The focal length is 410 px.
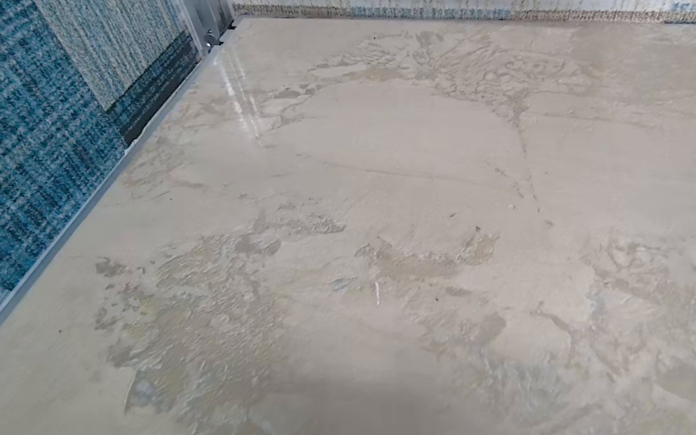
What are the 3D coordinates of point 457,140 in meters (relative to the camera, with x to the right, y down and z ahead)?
(0.073, -0.047, 0.265)

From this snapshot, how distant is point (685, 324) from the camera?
16.6cm

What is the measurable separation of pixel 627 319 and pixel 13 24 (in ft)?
1.288

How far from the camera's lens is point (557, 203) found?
220mm

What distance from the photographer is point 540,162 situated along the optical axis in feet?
0.794

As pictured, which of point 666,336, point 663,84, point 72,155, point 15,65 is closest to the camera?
point 666,336

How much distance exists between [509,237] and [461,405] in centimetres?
8.8

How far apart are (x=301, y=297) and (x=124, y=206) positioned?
134mm

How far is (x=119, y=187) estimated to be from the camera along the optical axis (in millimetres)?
281

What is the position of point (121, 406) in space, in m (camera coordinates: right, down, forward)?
(-0.096, 0.077, 0.189)

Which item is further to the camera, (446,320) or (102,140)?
(102,140)

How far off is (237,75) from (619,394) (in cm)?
32.9

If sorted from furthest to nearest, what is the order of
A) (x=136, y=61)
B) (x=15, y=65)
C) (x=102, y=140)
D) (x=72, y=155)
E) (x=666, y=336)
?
1. (x=136, y=61)
2. (x=102, y=140)
3. (x=72, y=155)
4. (x=15, y=65)
5. (x=666, y=336)

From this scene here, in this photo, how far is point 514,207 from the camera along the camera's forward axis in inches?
8.76

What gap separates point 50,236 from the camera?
330 millimetres

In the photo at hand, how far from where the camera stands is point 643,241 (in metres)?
0.196

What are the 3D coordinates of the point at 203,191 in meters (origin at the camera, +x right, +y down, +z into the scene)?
(-0.088, -0.015, 0.269)

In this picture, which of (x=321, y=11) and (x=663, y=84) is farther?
(x=321, y=11)

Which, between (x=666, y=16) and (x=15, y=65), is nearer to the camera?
(x=15, y=65)

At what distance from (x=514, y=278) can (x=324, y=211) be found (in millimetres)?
111

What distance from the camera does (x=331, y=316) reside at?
0.199m

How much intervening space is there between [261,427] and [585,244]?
0.570 feet

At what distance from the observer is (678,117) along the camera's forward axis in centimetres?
24.9
